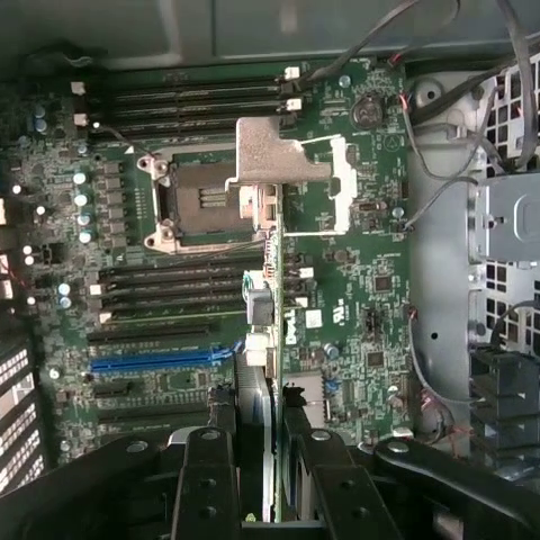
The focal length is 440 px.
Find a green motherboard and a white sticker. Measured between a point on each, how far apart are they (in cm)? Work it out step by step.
Green motherboard: pixel (129, 304), depth ~ 32.2 cm
White sticker: pixel (313, 317), depth ~ 33.2 cm
Gap across the image ~ 13.5 cm
Depth gap = 33.2 - 32.2 = 1.0 cm
Distance = sqrt(gap across the image**2 + depth gap**2) = sqrt(13.5**2 + 1.0**2) = 13.5 cm
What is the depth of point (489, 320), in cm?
34.0
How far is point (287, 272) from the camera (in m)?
0.323
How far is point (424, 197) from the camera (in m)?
0.331
